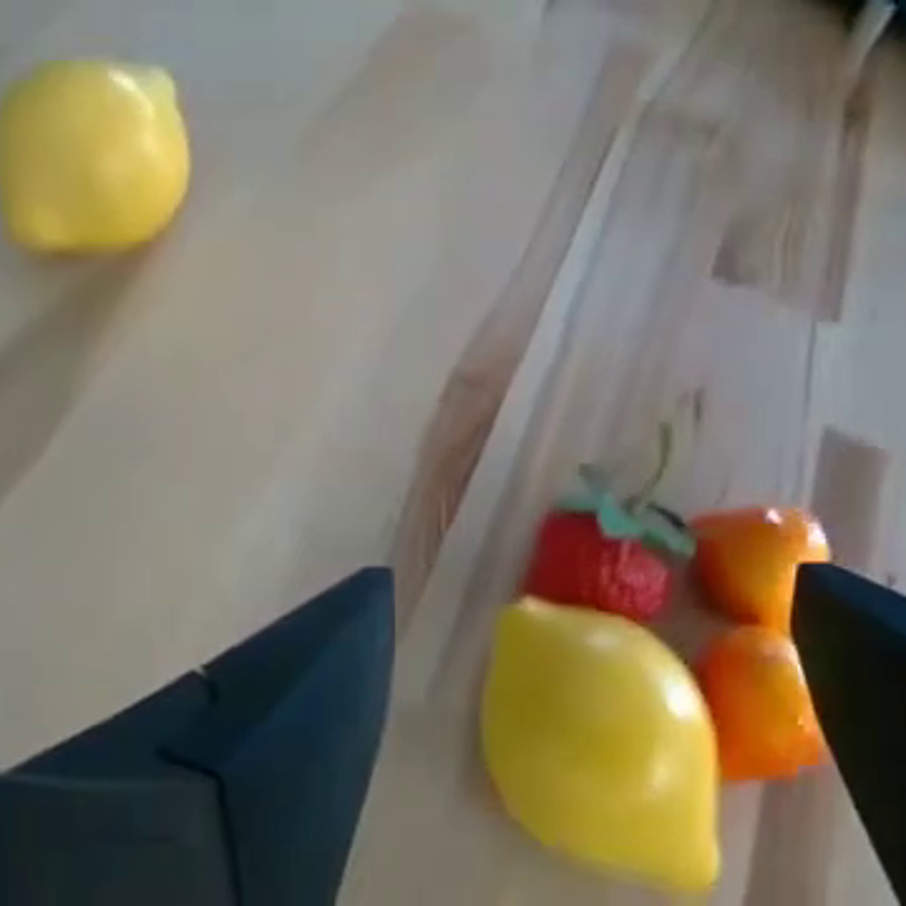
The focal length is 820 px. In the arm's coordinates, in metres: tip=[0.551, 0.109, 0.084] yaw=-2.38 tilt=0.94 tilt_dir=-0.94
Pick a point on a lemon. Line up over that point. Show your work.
Lemon: at (597, 726)
Spot straight below the gripper: (544, 690)
Gap right in the image ≈ 0.010 m
Gap up in the image ≈ -0.005 m
Image right, in the arm's axes = (cos(yaw), sin(yaw)) = (cos(-2.38), sin(-2.38)) = (-0.724, -0.690)
Image up, in the arm's axes = (-sin(yaw), cos(yaw)) = (0.690, -0.724)
Move = gap right × image right + gap up × image up = 0.010 × (-0.724, -0.690) + (-0.005) × (0.690, -0.724) = (-0.011, -0.003) m
New position = tip + move = (0.551, 0.109) + (-0.011, -0.003) = (0.540, 0.106) m
Length of the move = √((-0.011)² + (-0.003)²) = 0.011 m
Lined up before moving (within 0.02 m)? 0.011 < 0.02, so yes
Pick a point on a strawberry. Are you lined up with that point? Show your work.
Strawberry: at (600, 557)
Spot straight below the gripper: (544, 690)
Gap right in the image ≈ 0.013 m
Gap up in the image ≈ 0.031 m
Image right, in the arm's axes = (cos(yaw), sin(yaw)) = (cos(-2.38), sin(-2.38)) = (-0.724, -0.690)
Image up, in the arm's axes = (-sin(yaw), cos(yaw)) = (0.690, -0.724)
Move = gap right × image right + gap up × image up = 0.013 × (-0.724, -0.690) + 0.031 × (0.690, -0.724) = (0.012, -0.031) m
New position = tip + move = (0.551, 0.109) + (0.012, -0.031) = (0.563, 0.078) m
Length of the move = √(0.012² + (-0.031)²) = 0.033 m
Lined up (within 0.02 m)? 0.033 ≥ 0.02, so no
